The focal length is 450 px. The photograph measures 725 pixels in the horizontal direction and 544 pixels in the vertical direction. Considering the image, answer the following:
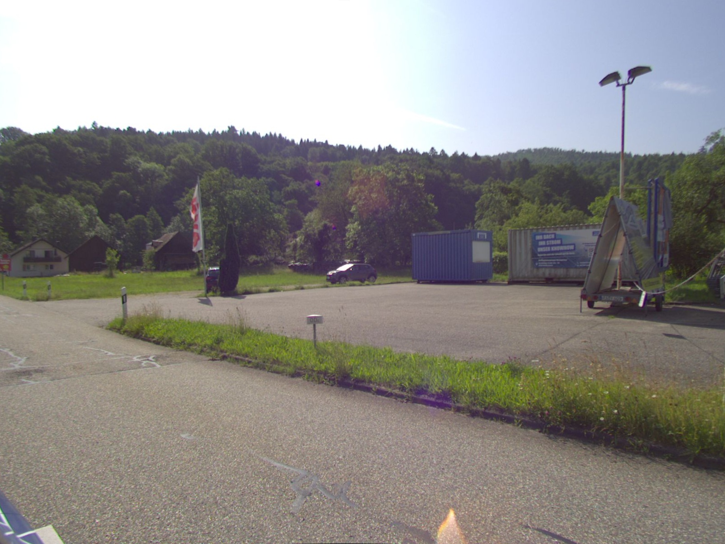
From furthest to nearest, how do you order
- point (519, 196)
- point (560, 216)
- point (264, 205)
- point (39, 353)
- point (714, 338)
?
1. point (264, 205)
2. point (519, 196)
3. point (560, 216)
4. point (39, 353)
5. point (714, 338)

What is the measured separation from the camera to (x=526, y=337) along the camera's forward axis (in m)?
8.83

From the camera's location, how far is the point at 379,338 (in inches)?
371

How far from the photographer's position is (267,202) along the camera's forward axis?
7604cm

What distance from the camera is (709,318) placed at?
10717 mm

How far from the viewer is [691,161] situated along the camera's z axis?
30.9 meters

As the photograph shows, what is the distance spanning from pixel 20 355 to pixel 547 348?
1020 centimetres

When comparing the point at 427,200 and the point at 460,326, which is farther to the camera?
the point at 427,200

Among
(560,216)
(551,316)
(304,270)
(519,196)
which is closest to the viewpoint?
(551,316)

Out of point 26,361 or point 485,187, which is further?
point 485,187

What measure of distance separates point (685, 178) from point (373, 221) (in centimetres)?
2764

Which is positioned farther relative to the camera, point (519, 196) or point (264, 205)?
point (264, 205)

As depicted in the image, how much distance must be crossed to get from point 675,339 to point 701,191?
30.1m

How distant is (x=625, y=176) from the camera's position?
14.1 m

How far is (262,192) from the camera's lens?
7515cm

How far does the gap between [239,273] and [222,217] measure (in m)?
52.1

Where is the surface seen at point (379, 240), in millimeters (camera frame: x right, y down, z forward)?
(1855, -3383, 50258)

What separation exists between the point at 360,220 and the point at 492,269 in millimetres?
27692

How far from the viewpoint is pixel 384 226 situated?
1950 inches

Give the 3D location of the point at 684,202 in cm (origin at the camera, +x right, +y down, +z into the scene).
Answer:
(2228, -465, 3208)

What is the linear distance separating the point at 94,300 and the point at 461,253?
2070 cm

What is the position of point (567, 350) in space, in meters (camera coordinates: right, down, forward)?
(3.44, 1.28, 7.74)

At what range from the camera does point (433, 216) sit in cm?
5561
